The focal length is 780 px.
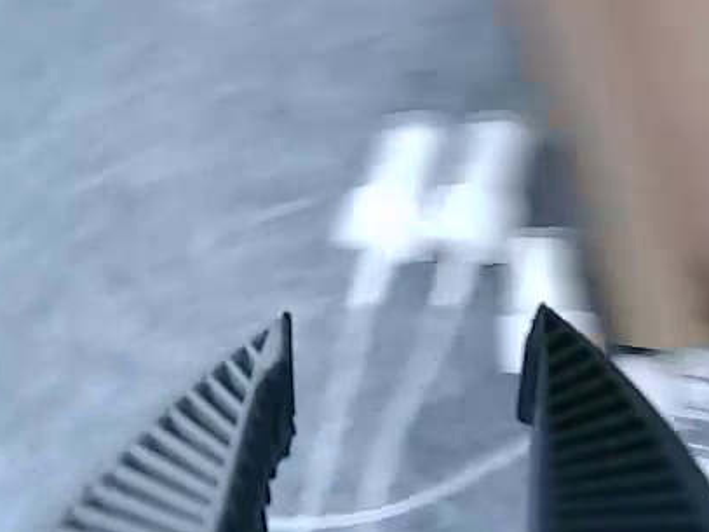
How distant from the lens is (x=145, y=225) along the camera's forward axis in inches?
9.45

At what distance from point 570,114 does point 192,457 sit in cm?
18.1

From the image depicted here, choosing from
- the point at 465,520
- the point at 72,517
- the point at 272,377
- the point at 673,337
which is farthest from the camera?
the point at 465,520

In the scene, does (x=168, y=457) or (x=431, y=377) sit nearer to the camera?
(x=168, y=457)

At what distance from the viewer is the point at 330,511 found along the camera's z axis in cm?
22.8

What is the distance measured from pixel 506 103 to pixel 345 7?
0.194 feet

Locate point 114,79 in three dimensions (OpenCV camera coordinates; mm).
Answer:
(-75, -58, 247)

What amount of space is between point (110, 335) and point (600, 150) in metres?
0.158

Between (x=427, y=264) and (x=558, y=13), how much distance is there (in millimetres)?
90

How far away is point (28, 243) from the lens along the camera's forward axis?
0.788 ft

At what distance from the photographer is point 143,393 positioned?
23.3cm

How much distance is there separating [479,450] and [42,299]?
137 mm

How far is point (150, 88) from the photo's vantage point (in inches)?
9.68

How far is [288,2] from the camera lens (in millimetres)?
248

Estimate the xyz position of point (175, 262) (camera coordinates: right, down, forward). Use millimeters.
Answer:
(-54, -1, 238)

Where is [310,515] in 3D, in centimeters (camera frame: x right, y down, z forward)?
(-1.2, 7.1, 22.8)

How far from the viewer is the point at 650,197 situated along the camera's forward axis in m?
0.237

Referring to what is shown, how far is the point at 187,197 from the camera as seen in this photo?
24.1cm

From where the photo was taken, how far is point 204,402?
110 millimetres

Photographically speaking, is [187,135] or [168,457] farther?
[187,135]

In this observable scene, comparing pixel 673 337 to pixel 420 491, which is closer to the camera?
pixel 673 337

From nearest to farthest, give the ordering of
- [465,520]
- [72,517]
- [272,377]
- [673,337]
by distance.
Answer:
[72,517] < [272,377] < [673,337] < [465,520]

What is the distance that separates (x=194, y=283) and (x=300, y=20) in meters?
0.089
